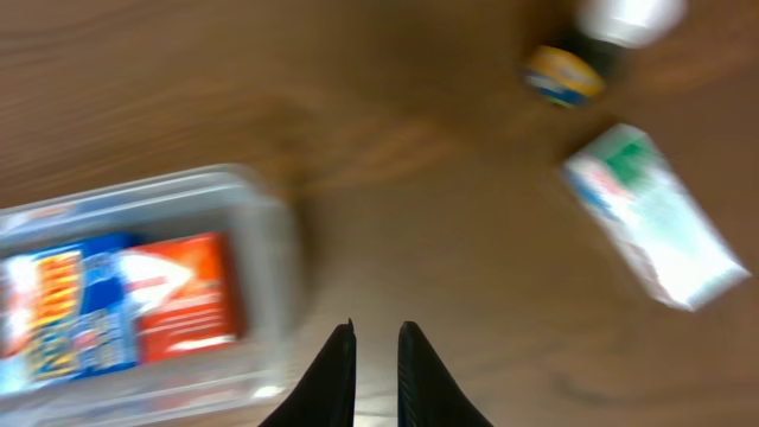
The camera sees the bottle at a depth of 0.24 m.
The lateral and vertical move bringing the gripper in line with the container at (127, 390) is 0.20 m left and 0.19 m down.
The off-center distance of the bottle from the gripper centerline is 0.12 m right.
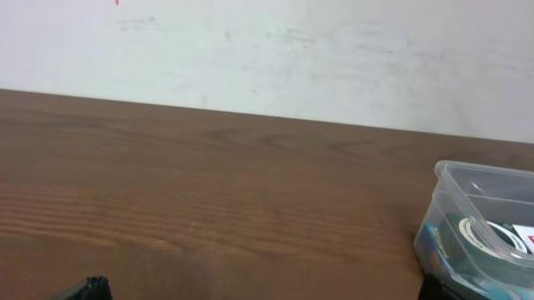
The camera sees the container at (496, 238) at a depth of 0.24 m.
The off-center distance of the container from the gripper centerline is 0.18 m right.
